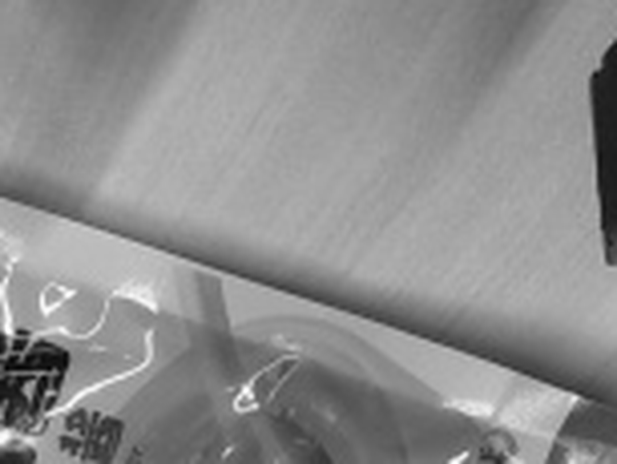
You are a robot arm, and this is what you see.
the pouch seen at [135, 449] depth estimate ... 130 mm.
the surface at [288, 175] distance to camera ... 130 mm.
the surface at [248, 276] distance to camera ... 137 mm.
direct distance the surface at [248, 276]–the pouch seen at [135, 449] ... 31 mm.
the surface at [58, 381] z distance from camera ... 129 mm.
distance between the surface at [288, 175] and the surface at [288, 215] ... 6 mm.
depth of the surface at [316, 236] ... 134 mm.
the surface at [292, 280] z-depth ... 137 mm.
